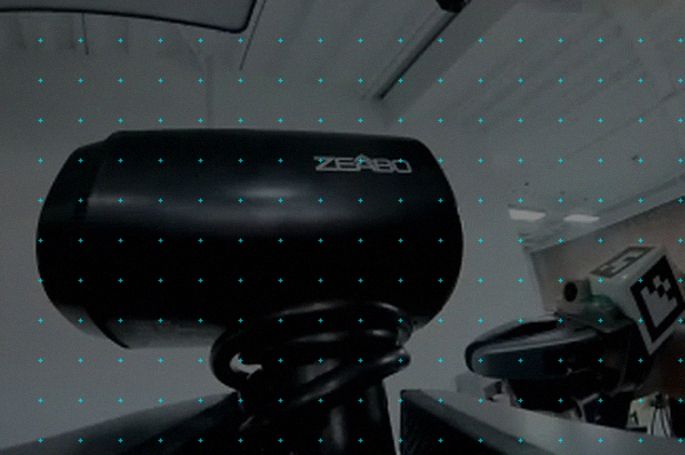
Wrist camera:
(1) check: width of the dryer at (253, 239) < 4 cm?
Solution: nope
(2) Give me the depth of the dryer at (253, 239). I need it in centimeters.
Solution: 9.3
